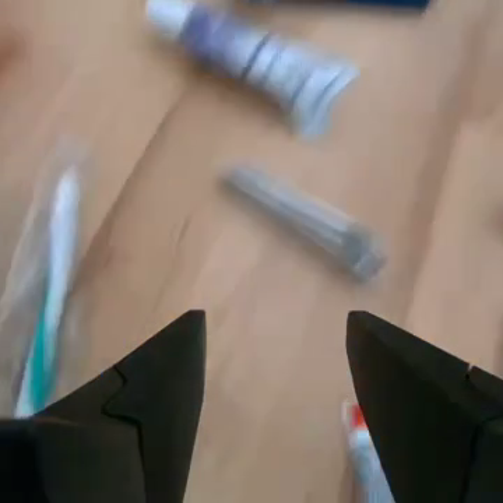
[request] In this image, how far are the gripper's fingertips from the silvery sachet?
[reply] 9 cm
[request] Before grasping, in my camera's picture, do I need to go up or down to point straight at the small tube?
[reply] up
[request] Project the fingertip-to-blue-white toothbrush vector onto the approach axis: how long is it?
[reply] 6 cm
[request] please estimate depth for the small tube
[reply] 20 cm
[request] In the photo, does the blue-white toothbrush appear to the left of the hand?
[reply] yes
